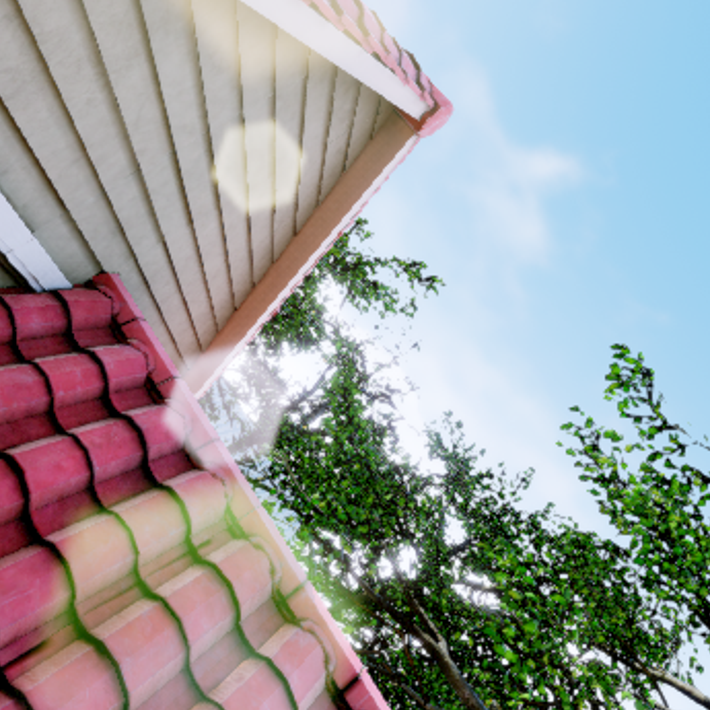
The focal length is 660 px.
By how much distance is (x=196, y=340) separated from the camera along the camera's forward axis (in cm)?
719

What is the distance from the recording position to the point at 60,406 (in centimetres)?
372

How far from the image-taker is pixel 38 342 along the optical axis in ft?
12.7

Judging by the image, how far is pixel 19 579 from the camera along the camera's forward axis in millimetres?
2954

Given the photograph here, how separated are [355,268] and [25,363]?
14054mm

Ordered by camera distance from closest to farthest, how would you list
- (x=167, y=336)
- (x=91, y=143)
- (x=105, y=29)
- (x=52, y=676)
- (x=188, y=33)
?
(x=105, y=29) < (x=52, y=676) < (x=188, y=33) < (x=91, y=143) < (x=167, y=336)

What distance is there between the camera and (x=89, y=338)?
4211mm

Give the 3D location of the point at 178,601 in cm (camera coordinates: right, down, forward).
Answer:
(-95, 127, 352)

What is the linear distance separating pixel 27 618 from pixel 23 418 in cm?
107

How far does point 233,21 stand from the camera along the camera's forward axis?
10.5 feet

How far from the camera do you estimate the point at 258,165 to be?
4.67 metres

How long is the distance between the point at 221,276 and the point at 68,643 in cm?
364

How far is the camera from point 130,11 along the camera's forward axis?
2686 mm

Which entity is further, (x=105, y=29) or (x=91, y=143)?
(x=91, y=143)

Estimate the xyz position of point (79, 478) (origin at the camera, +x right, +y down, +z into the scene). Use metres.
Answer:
(-1.52, 0.66, 3.50)

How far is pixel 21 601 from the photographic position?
9.56 feet

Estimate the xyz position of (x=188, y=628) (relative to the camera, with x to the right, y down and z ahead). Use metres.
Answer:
(-0.88, 1.37, 3.47)

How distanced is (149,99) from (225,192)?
1.43m

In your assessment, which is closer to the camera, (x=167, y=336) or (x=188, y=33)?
(x=188, y=33)

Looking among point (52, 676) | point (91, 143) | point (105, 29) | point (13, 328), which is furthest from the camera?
point (13, 328)

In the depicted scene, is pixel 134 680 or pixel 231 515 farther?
pixel 231 515

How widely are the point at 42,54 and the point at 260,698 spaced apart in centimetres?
331

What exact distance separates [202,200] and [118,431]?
5.80 feet
